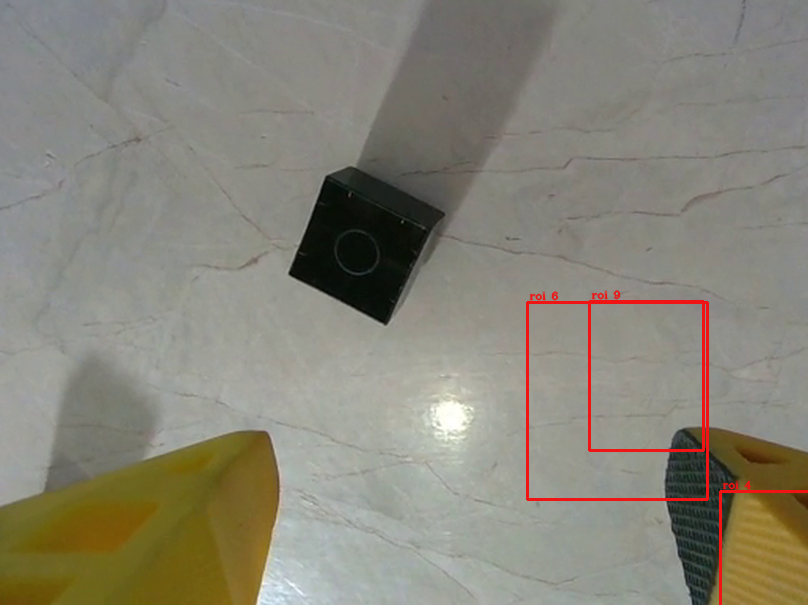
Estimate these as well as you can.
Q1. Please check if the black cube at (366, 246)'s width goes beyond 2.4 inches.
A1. No.

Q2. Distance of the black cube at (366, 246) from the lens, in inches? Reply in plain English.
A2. The z-distance from the camera to the black cube at (366, 246) is 6.6 inches.

